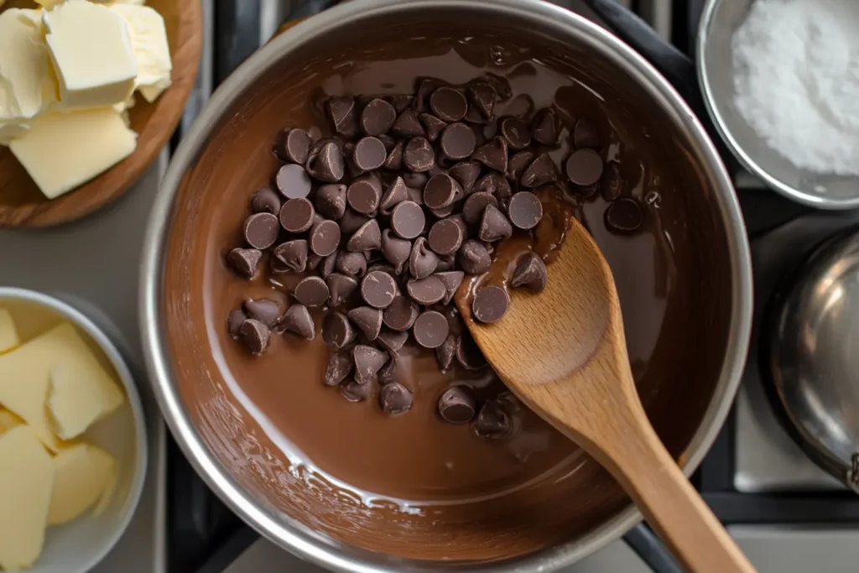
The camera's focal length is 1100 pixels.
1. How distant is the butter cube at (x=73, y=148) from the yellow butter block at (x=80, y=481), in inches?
4.2 in
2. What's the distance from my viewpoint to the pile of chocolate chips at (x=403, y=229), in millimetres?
352 mm
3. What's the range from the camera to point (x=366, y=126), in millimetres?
349 mm
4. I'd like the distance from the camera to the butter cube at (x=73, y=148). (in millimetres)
336 mm
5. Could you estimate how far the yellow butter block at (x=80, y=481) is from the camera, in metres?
0.351 m
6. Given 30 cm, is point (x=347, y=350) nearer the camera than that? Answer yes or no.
No
